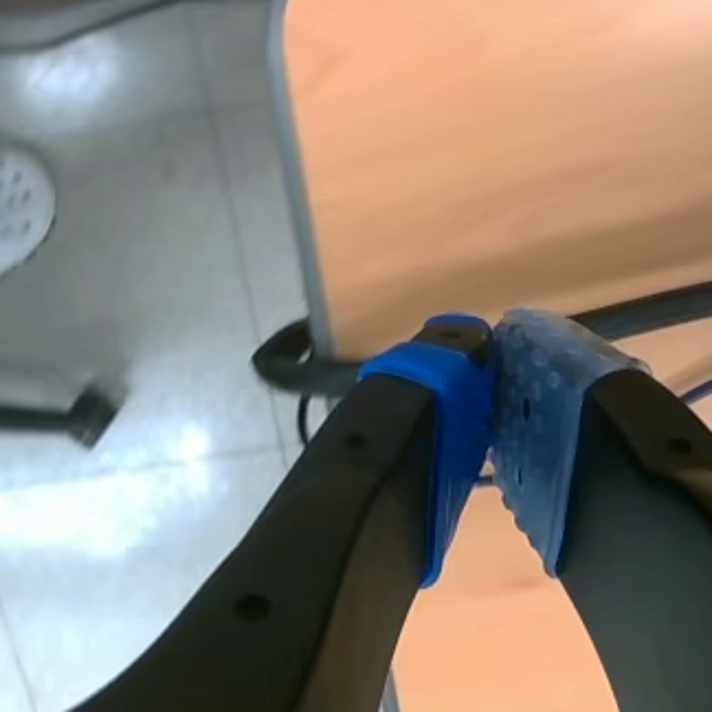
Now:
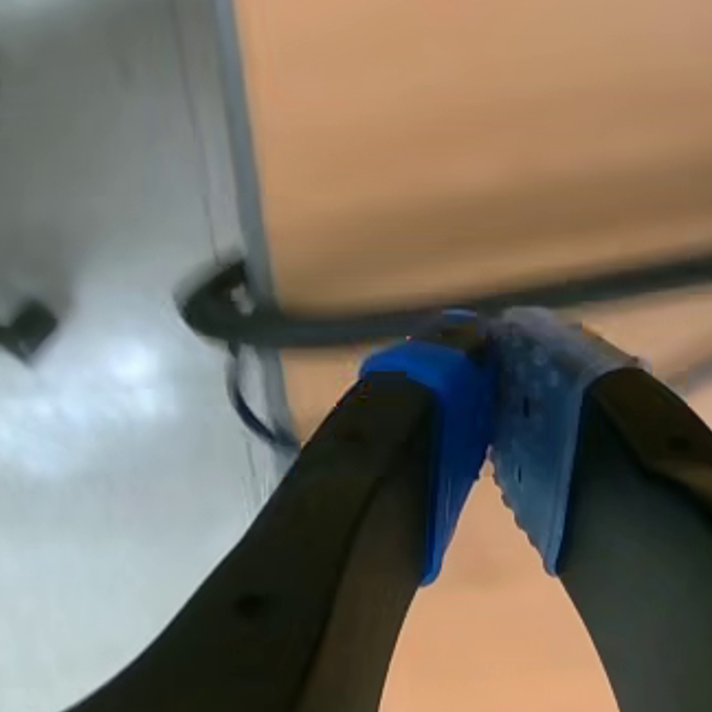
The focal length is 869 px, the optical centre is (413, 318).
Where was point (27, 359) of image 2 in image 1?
[87, 443]
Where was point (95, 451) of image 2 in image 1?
[153, 529]
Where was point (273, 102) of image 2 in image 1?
[327, 193]
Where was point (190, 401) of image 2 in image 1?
[238, 473]
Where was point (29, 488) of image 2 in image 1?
[91, 569]
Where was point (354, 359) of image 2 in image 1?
hidden
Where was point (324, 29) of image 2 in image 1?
[364, 134]
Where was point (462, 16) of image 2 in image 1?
[472, 117]
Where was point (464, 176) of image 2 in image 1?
[483, 242]
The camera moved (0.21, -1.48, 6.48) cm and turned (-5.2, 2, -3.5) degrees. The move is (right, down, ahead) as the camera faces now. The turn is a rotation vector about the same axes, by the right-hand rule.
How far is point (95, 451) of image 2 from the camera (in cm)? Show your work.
In image 1: (153, 529)
Lens distortion: small
Without the rotation = (153, 529) rotated by (5.2, -2, 3.5) degrees = (114, 432)
Disparity in x = 114 - 95 = 19 px
Pixels from centre = 114 - 413 = -299 px
Depth = (focal length × move right - pixels from centre × move ahead) / disparity = (869 × 0.21 - (-299) × 6.48) / 19 = (182.49 - (-1937.52)) / 19 = 2120.01 / 19 = 111.6 cm
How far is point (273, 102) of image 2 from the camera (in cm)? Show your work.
In image 1: (327, 193)
Lens distortion: small
Without the rotation = (327, 193) rotated by (5.2, -2, 3.5) degrees = (305, 104)
Disparity in x = 305 - 273 = 32 px
Pixels from centre = 305 - 413 = -108 px
Depth = (focal length × move right - pixels from centre × move ahead) / disparity = (869 × 0.21 - (-108) × 6.48) / 32 = (182.49 - (-699.84)) / 32 = 882.33 / 32 = 27.6 cm
